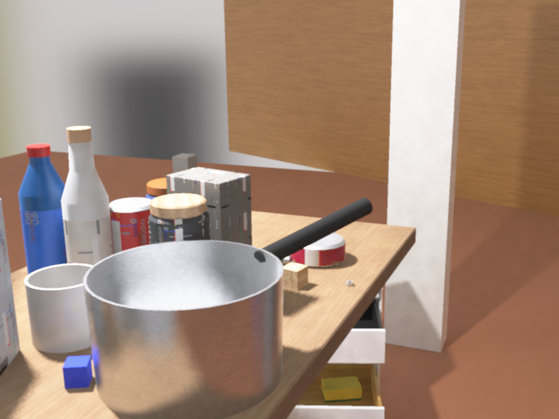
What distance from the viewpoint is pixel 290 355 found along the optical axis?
0.745 meters

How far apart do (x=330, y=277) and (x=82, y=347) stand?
369mm

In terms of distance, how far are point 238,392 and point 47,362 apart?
24.3 centimetres

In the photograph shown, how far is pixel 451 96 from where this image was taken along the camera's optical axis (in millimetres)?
2239

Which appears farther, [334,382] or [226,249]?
[334,382]

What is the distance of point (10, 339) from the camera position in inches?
28.99

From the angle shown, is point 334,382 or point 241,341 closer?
point 241,341

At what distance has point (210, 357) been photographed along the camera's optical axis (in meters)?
0.605

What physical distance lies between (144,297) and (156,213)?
0.323ft

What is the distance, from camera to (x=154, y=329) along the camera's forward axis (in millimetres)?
592

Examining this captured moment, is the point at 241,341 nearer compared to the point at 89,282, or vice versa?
the point at 241,341

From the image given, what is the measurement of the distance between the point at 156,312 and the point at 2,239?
24.0 cm

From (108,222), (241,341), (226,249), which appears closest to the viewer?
(241,341)

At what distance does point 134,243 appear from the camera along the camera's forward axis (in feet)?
2.958

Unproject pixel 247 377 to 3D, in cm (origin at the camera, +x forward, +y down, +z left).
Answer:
(63.1, 15.8, 3.1)

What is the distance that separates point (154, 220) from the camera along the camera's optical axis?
790mm

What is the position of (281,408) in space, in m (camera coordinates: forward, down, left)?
(0.660, 0.195, -0.002)

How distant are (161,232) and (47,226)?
0.201 meters

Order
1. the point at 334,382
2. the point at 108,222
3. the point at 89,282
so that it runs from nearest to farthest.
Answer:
the point at 89,282 → the point at 108,222 → the point at 334,382

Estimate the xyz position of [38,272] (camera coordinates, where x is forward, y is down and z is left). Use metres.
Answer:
(0.797, 0.075, 0.286)

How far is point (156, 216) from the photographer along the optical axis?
0.788m

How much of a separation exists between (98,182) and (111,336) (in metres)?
0.307

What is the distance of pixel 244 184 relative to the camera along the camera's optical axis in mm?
871
